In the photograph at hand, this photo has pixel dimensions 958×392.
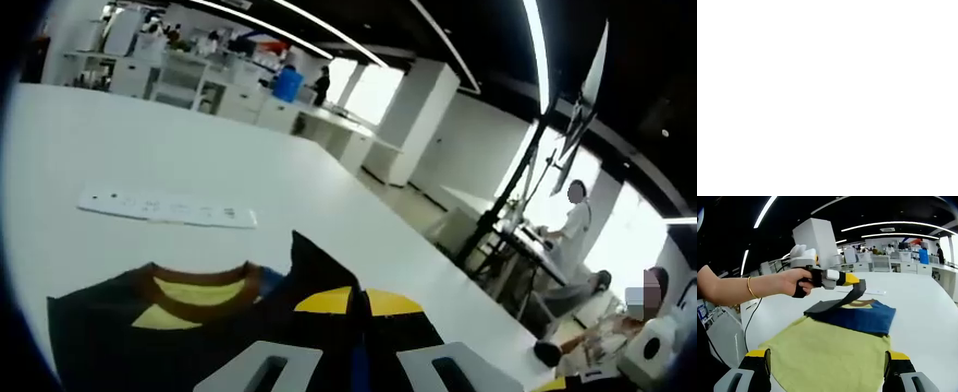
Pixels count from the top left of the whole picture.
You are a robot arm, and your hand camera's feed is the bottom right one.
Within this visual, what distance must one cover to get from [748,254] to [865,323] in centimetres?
557.2

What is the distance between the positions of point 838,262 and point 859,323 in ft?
8.698

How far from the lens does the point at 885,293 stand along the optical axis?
1.482 ft

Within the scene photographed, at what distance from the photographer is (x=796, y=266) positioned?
0.234 meters

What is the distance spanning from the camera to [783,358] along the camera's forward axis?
214mm

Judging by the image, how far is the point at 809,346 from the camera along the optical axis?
248 millimetres

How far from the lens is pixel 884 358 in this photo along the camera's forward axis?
15.7 centimetres

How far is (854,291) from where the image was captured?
0.265 meters

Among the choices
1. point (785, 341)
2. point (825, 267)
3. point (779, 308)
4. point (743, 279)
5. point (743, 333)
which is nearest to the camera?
point (743, 279)

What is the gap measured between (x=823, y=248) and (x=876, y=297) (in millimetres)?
2938

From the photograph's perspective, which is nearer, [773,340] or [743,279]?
[743,279]

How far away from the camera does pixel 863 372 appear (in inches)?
5.68

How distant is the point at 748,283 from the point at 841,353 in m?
0.274

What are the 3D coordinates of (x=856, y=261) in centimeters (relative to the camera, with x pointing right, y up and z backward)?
(72.7, 84.3, -240.3)

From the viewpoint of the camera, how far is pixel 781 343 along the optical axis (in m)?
0.274

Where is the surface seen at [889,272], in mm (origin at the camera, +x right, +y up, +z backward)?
(599, 216, -834)

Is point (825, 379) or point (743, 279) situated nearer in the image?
point (825, 379)
